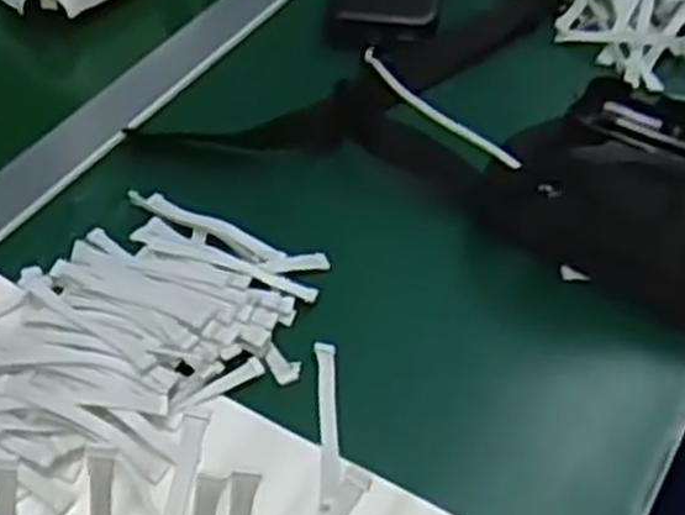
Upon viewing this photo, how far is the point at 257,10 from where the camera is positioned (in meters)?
0.703

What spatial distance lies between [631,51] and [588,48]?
1.07 inches

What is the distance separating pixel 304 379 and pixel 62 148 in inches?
8.66

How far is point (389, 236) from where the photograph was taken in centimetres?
55.7

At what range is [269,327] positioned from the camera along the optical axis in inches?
18.52

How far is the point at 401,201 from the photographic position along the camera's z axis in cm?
57.6

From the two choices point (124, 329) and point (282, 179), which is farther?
point (282, 179)

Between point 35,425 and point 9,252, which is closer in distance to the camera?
point 35,425

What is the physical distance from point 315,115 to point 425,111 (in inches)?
3.02

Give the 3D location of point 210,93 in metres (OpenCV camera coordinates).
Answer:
(-0.084, -0.104, 0.626)

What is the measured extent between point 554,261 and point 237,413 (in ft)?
0.655

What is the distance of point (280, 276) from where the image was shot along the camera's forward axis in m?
0.500

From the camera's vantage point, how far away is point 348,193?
1.905 ft

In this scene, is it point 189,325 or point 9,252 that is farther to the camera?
point 9,252

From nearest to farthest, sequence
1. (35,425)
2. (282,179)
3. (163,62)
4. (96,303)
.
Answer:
(35,425) < (96,303) < (282,179) < (163,62)

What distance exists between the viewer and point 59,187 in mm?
551

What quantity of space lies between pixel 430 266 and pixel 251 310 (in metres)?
0.116

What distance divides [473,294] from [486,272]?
0.73 inches

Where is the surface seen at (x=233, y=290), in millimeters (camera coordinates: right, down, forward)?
(-54, 16, 479)

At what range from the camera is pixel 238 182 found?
1.901 feet

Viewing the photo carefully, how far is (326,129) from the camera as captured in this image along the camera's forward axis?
1.990 ft

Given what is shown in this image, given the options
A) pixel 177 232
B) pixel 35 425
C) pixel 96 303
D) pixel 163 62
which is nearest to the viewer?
pixel 35 425

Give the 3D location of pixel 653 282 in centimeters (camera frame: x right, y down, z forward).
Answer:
(15.6, 1.3, 50.6)
